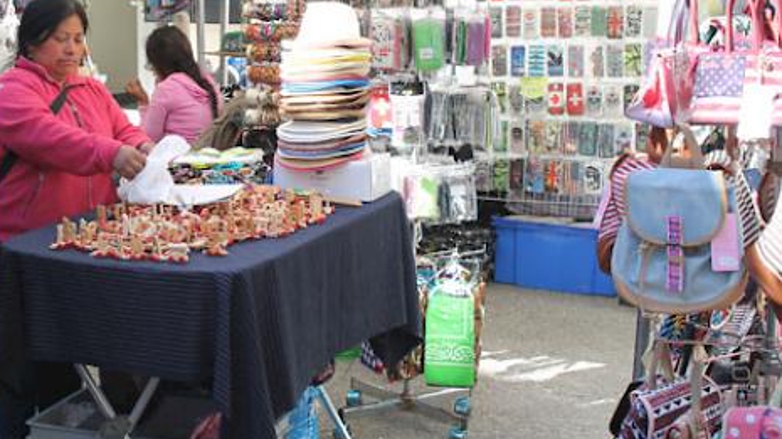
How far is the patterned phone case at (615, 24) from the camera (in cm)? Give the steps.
Endpoints: (615, 6), (615, 38)
Physical size ≈ 16.6 cm
Size in the image = 38 − 6 = 32 px
Focal length ≈ 1260 px
Distance = focal length × physical size / size in the image = 1260 × 16.6 / 32 = 653.6 cm
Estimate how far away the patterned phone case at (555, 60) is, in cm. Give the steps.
Endpoints: (555, 44), (554, 76)
Physical size ≈ 17.2 cm
Size in the image = √((555 − 554)² + (76 − 44)²) = 32 px
Distance = focal length × physical size / size in the image = 1260 × 17.2 / 32 = 677.2 cm
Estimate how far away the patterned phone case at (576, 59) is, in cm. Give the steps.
Endpoints: (575, 45), (575, 78)
Physical size ≈ 17.5 cm
Size in the image = 78 − 45 = 33 px
Distance = focal length × physical size / size in the image = 1260 × 17.5 / 33 = 668.2 cm
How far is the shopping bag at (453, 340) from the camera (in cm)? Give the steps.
Endpoints: (449, 280), (449, 387)
Physical size ≈ 38.6 cm
Size in the image = 387 − 280 = 107 px
Distance = focal length × physical size / size in the image = 1260 × 38.6 / 107 = 454.5 cm
